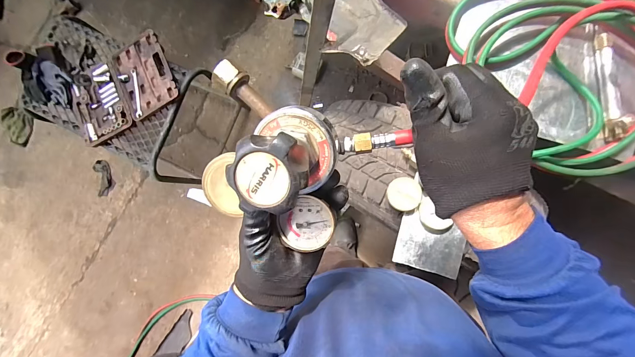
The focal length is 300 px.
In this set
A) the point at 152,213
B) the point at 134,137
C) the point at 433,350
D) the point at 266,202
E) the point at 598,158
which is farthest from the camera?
the point at 152,213

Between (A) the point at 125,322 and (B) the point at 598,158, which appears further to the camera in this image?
(A) the point at 125,322

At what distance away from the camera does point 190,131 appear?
1653mm

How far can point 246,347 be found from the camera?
1.021ft

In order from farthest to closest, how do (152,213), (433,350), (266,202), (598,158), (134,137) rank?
(152,213) → (134,137) → (598,158) → (433,350) → (266,202)

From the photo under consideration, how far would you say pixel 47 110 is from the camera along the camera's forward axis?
45.90 inches

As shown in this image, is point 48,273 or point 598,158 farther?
point 48,273

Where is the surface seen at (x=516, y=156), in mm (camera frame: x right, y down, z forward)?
(147, -16, 222)

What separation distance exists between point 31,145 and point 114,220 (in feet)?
2.46

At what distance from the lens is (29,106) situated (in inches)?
47.47

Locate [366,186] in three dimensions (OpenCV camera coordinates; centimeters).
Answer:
(11.7, 1.8, 71.0)

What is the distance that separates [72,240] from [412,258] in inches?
76.16

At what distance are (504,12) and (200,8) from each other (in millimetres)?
1612

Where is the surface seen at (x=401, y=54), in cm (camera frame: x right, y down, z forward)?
(35.2, -52.2, 126.1)

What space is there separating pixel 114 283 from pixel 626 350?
2001mm

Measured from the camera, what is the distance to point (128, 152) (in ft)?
3.59

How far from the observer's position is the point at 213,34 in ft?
5.33

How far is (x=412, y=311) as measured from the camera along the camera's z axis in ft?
1.09

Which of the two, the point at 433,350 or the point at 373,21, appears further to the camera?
the point at 373,21

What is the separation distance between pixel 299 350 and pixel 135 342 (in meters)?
1.76

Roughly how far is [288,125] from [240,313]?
0.679ft

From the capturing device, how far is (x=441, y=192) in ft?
0.81

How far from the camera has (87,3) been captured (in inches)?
71.72
